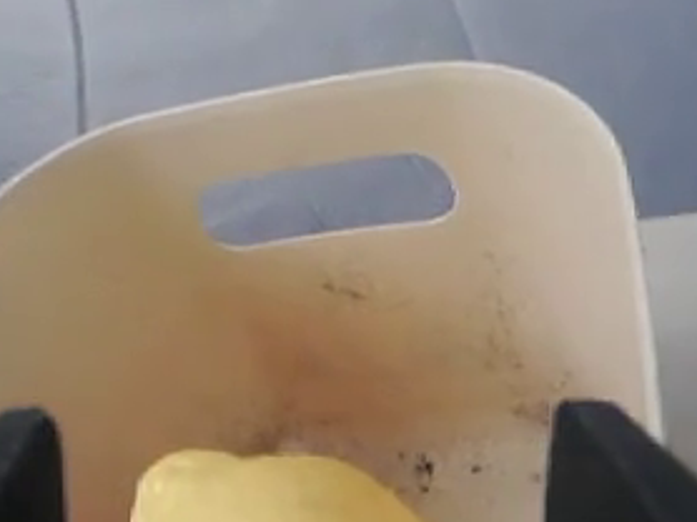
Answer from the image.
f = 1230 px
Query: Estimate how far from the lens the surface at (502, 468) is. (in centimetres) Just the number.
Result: 38.6
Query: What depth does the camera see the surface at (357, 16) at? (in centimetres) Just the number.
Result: 54.4
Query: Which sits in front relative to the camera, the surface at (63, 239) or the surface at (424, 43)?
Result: surface at (63, 239)
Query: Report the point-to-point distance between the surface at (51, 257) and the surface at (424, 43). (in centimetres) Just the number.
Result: 26.3
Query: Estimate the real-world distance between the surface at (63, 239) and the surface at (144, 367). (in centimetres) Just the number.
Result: 5.1
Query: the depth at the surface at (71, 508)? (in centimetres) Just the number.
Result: 34.6
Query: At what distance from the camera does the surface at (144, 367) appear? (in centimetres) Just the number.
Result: 36.5
